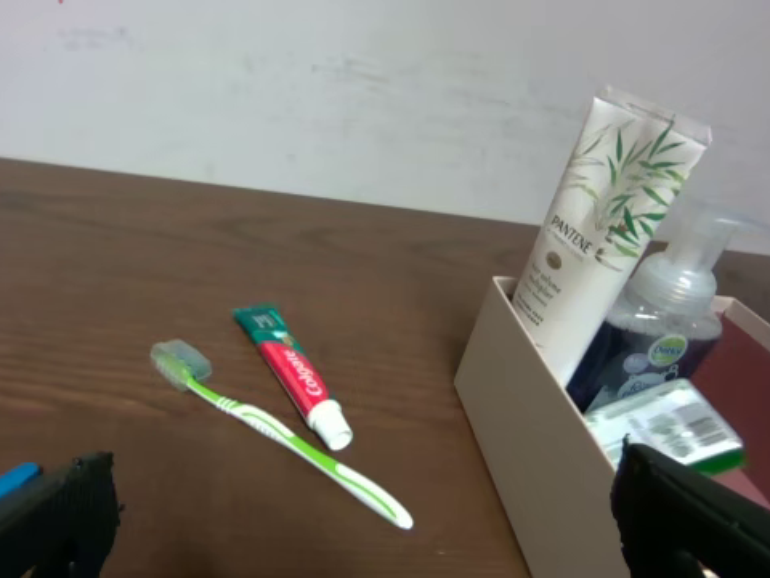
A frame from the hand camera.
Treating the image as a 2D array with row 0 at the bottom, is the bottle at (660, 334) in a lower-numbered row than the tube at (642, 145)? yes
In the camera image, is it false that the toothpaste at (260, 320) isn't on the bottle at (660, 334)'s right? no
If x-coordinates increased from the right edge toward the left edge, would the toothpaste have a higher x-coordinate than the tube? yes
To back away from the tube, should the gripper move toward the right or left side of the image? left
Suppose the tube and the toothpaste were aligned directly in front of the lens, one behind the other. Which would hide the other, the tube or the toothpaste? the tube
